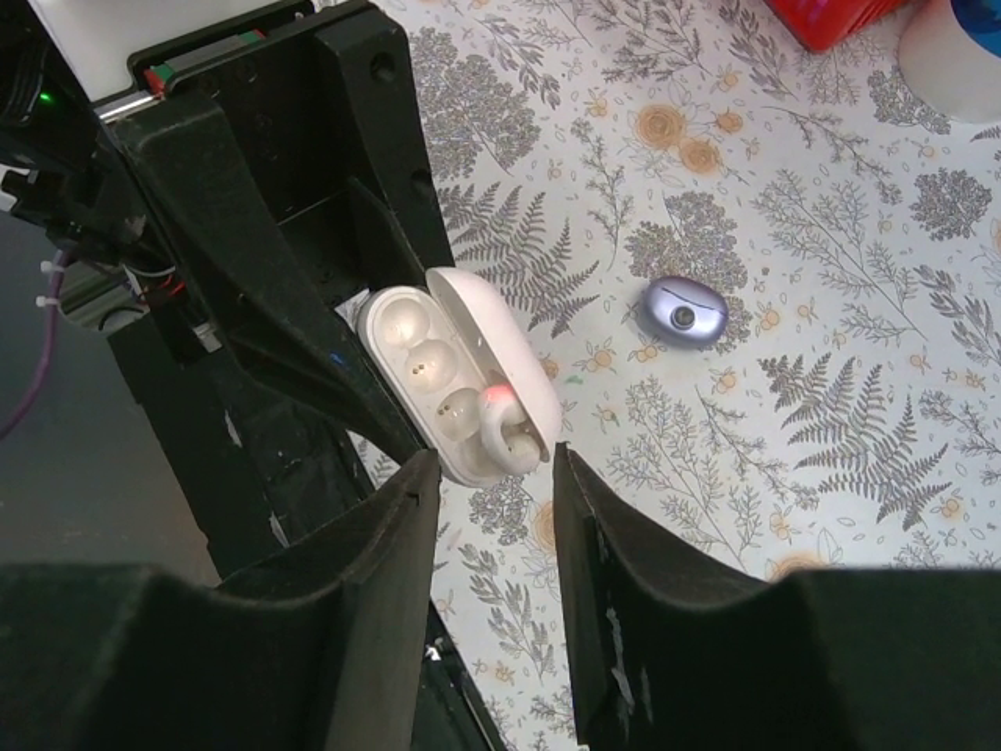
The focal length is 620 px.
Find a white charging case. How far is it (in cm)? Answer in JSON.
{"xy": [443, 344], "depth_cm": 18.0}
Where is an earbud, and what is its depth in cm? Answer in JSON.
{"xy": [516, 452], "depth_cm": 17.7}
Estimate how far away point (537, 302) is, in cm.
47.6
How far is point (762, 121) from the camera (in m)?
0.491
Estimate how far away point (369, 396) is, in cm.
17.6
